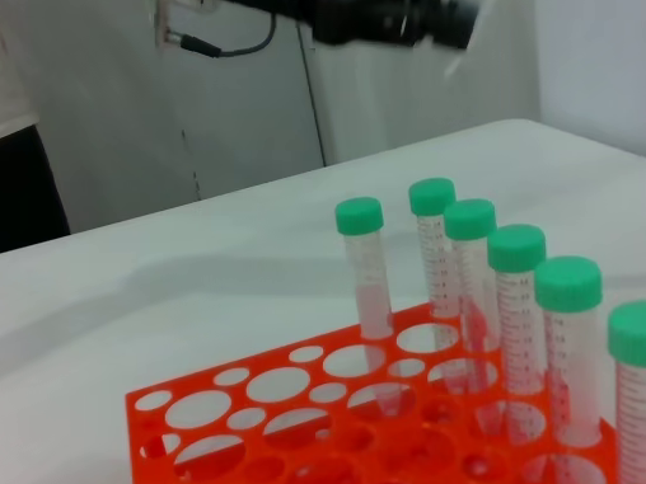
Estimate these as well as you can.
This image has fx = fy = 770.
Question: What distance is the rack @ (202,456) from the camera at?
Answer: The depth is 11.5 inches.

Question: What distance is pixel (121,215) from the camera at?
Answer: The depth is 91.2 inches.

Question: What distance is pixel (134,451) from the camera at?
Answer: The depth is 11.3 inches.

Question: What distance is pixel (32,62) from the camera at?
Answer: The depth is 82.6 inches.

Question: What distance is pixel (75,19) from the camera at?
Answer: The depth is 82.2 inches.

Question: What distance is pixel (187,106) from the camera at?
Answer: The depth is 89.1 inches.

